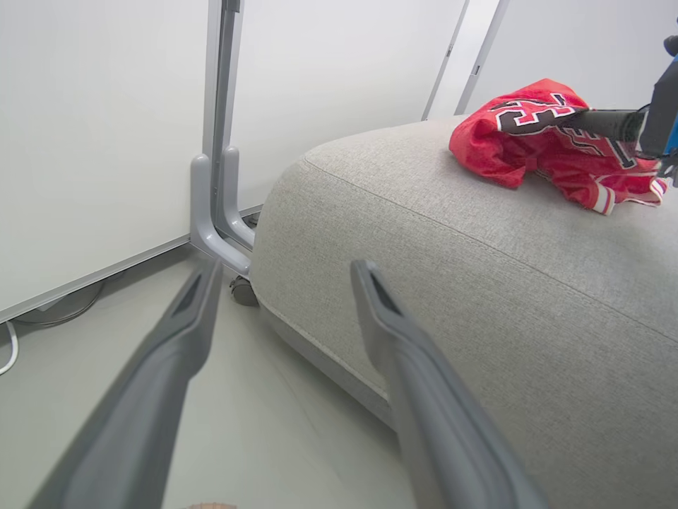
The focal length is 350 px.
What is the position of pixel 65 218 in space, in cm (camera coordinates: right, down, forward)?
(-38.2, -4.9, 43.3)

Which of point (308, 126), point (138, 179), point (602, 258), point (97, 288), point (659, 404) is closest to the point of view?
point (659, 404)

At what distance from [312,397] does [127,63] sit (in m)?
0.542

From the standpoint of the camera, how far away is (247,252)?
0.708 meters

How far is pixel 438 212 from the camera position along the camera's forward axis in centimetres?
35.6

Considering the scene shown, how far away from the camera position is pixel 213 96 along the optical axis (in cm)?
55.3

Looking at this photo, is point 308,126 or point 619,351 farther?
point 308,126

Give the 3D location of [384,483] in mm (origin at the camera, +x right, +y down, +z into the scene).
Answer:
(59, 300, 461)

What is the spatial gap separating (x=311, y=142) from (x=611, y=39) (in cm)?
97.0

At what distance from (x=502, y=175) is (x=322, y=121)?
1.951 feet

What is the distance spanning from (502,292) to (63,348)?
0.601 metres

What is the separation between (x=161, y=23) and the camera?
0.422 meters

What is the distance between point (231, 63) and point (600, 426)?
2.164ft

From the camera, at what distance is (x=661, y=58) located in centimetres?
99.7

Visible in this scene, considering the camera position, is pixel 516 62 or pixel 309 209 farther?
pixel 516 62

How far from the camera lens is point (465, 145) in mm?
375

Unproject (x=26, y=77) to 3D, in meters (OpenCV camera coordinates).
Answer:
(-0.343, -0.196, 0.323)

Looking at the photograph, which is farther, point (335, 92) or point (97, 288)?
point (335, 92)

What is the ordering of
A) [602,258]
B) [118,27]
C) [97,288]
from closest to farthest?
[602,258] < [118,27] < [97,288]

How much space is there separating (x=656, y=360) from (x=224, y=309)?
57.6cm

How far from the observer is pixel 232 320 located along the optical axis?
61.6 centimetres

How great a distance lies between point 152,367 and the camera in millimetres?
65

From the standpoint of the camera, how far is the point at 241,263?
64.8 cm
